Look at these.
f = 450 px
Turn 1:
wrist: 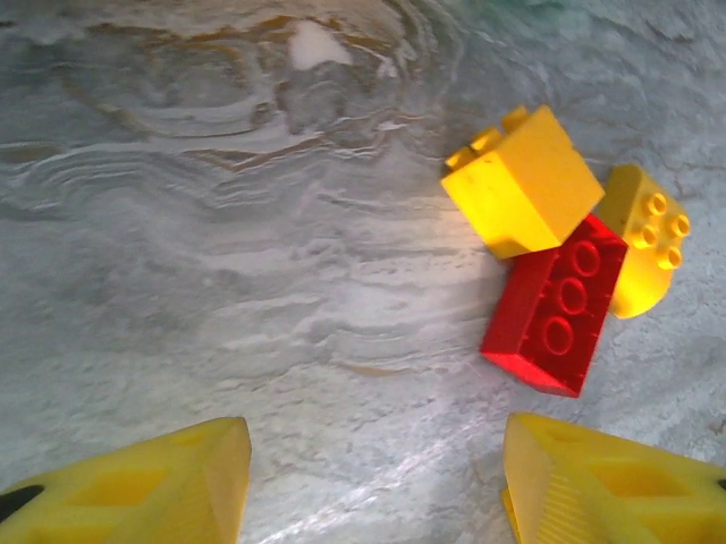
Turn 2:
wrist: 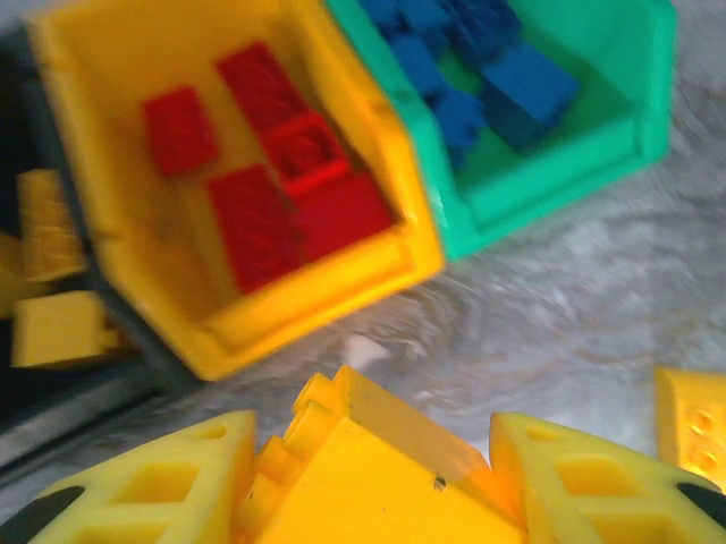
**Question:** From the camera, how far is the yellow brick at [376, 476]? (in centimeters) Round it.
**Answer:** ~7 cm

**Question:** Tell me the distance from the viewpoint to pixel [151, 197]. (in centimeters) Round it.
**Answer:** ~21 cm

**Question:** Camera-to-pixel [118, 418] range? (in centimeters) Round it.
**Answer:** ~20 cm

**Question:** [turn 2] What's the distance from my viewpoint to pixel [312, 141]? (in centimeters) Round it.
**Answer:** ~22 cm

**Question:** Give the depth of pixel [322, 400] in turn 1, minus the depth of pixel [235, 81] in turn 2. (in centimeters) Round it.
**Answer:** -11 cm

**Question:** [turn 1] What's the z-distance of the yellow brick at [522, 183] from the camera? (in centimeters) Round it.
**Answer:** ~14 cm

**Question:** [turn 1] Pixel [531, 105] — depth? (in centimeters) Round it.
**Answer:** ~19 cm

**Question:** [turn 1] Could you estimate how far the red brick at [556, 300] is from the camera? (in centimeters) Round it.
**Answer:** ~16 cm

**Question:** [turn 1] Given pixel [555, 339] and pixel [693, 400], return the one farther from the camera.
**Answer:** pixel [693, 400]

